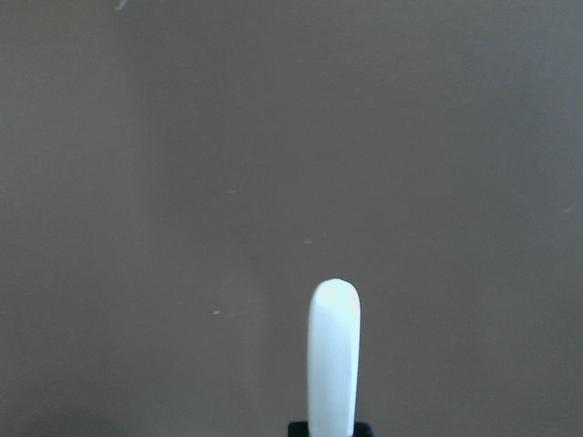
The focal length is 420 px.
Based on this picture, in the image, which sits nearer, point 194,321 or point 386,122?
point 386,122

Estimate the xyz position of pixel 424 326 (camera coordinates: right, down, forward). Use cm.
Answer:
(7.5, 6.2, 23.9)

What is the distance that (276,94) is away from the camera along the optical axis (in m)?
0.252

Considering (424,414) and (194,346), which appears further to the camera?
(194,346)

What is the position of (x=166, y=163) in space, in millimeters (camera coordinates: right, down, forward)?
(-82, -35, 272)

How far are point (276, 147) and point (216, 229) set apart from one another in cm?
6.4

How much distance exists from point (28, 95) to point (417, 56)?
261mm

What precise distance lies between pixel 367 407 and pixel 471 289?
0.301ft

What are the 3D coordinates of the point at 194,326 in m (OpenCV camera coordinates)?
(-0.063, 0.071, 0.272)

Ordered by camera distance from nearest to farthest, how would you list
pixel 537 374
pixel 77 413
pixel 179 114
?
pixel 537 374 < pixel 179 114 < pixel 77 413

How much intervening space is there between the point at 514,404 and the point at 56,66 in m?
0.354

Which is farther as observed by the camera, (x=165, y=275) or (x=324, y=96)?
(x=165, y=275)

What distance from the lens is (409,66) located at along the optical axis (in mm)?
235

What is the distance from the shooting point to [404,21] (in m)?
0.234

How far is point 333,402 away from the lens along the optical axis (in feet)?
0.451

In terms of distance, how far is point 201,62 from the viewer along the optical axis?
0.262 m

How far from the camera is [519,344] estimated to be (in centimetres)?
22.8

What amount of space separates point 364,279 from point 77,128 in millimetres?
215

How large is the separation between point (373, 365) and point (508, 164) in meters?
0.135

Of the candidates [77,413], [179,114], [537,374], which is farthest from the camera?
[77,413]

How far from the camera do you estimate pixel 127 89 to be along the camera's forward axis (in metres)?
0.276

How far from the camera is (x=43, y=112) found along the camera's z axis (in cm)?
29.2

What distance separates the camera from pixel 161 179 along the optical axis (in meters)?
0.273
